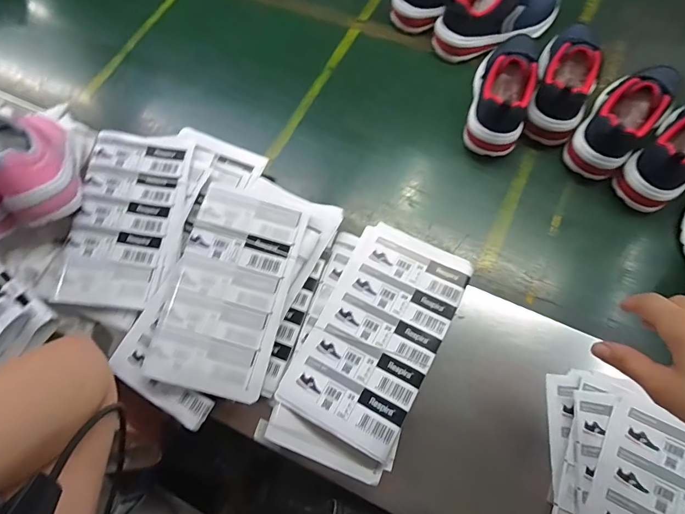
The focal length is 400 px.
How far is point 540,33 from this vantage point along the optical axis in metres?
0.65

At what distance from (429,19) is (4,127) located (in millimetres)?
612

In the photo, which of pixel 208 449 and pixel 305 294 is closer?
pixel 305 294

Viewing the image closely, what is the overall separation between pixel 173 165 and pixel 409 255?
345 millimetres

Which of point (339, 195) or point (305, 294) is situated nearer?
point (305, 294)

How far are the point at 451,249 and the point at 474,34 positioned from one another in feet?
1.15

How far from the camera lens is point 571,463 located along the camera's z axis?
40.8 cm

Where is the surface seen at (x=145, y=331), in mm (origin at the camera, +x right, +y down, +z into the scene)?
(-233, 88, 483)

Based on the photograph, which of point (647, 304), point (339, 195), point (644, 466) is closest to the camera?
point (647, 304)

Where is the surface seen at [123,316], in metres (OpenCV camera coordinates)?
(-0.272, 0.074, 0.508)

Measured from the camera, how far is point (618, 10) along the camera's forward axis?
0.67 m

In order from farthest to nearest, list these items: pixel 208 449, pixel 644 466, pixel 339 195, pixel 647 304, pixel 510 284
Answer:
1. pixel 208 449
2. pixel 339 195
3. pixel 510 284
4. pixel 644 466
5. pixel 647 304

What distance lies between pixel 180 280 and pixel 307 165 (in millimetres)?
269

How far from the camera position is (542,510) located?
16.21 inches

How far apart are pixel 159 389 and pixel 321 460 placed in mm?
202

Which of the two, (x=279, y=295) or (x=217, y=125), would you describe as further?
(x=217, y=125)

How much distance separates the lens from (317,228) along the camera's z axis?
503mm

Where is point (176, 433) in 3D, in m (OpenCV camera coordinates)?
(-0.348, 0.370, 0.853)

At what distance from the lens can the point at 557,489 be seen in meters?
0.41

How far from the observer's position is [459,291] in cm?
47.0

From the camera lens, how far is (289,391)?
44.9 cm

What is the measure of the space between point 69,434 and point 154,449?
1.284ft

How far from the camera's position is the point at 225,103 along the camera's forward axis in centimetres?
65.6
